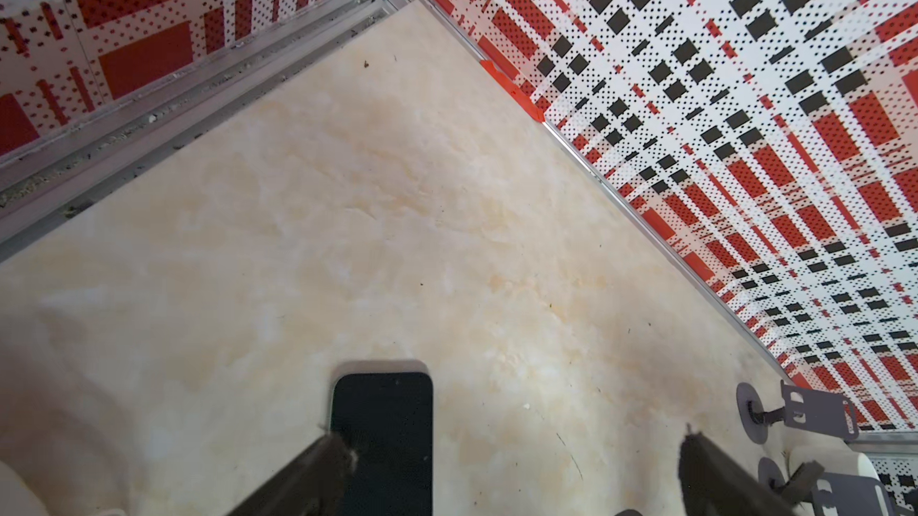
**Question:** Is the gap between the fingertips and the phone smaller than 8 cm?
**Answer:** Nope

